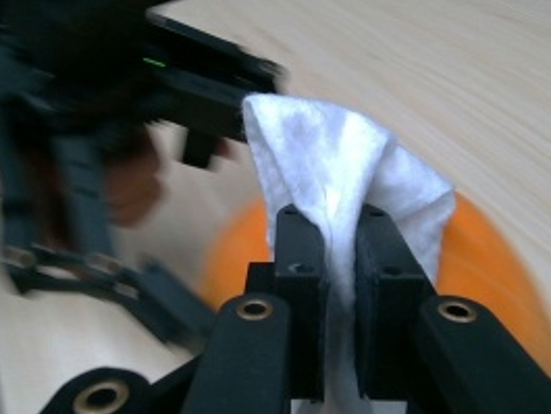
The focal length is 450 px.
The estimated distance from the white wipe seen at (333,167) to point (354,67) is 313 millimeters.
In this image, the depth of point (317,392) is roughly 76 millimeters.
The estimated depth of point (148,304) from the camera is 130 millimeters.
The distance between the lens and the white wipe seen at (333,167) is 105 millimeters.
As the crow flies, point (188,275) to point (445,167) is 183 millimeters.
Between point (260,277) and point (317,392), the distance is 23 millimeters.
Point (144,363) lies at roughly 231 millimeters from the camera.
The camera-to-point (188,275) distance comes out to 264 millimeters.
